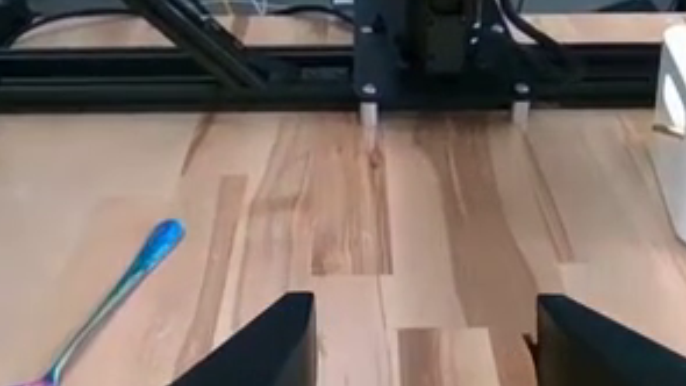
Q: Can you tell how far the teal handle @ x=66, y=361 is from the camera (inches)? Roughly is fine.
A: 14 in.
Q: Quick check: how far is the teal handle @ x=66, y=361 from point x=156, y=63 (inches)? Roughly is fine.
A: 11 in.
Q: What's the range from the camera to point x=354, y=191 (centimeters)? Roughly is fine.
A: 46 cm.
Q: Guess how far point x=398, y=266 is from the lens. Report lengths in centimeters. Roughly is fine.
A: 40 cm.
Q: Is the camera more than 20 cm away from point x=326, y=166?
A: Yes.
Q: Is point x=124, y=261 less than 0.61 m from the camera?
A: Yes.
